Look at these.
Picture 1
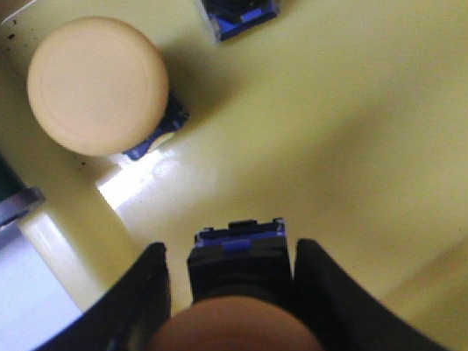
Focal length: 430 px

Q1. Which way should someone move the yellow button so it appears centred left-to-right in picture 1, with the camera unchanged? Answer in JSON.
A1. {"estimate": "right"}

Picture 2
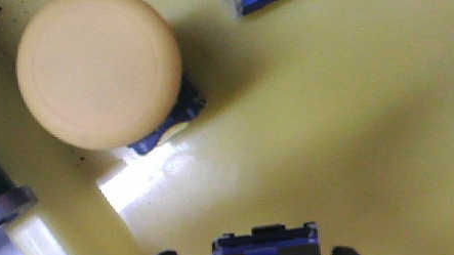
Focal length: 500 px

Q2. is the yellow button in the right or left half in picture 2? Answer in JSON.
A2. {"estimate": "left"}

